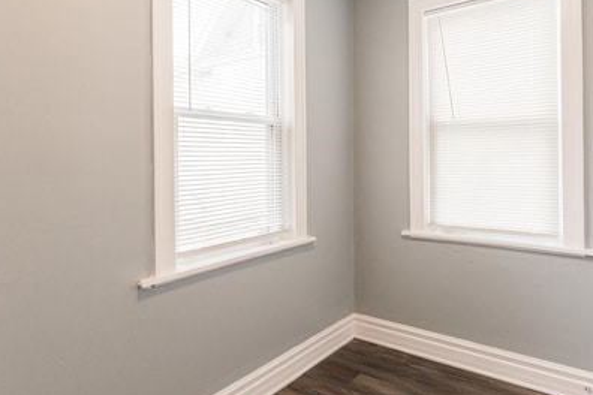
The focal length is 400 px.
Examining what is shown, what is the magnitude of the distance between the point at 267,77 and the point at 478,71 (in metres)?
1.30

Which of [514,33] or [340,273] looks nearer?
[514,33]

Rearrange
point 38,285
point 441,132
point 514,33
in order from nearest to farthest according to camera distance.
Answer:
point 38,285 → point 514,33 → point 441,132

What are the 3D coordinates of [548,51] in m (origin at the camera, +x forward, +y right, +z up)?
(2.04, 1.41, 0.81)

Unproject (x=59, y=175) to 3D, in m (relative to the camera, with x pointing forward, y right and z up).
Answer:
(1.55, -0.84, 0.09)

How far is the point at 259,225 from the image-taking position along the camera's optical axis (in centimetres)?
235

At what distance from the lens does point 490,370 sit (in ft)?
7.79

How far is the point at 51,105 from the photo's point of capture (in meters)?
1.51

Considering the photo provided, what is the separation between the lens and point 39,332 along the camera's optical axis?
1.55 m

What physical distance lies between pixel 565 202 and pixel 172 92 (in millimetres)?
2072

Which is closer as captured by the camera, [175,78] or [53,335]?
[53,335]

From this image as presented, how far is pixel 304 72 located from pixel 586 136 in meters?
1.62

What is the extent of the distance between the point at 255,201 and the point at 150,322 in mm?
790

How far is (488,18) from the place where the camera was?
7.37 feet

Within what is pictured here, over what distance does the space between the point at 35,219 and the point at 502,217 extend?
2291 mm

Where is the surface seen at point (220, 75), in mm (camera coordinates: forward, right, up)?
(2074, -378, 634)

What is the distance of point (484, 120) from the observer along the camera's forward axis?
234cm

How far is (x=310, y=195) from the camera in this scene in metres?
2.59

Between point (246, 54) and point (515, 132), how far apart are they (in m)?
1.62

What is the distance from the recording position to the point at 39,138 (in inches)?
58.7

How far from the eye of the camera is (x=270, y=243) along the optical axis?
7.90 ft

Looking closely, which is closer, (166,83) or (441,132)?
(166,83)

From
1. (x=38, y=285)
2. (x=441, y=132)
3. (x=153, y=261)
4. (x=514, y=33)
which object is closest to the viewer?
(x=38, y=285)
